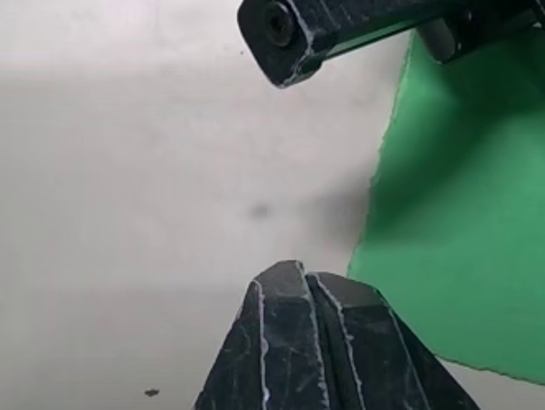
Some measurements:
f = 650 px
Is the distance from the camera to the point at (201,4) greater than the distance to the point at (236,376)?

Yes

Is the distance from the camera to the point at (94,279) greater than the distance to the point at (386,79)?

No

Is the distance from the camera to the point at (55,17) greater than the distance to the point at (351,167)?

Yes

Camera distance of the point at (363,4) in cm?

Roughly 8.9 cm

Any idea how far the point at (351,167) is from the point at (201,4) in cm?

Roughly 6.1 cm

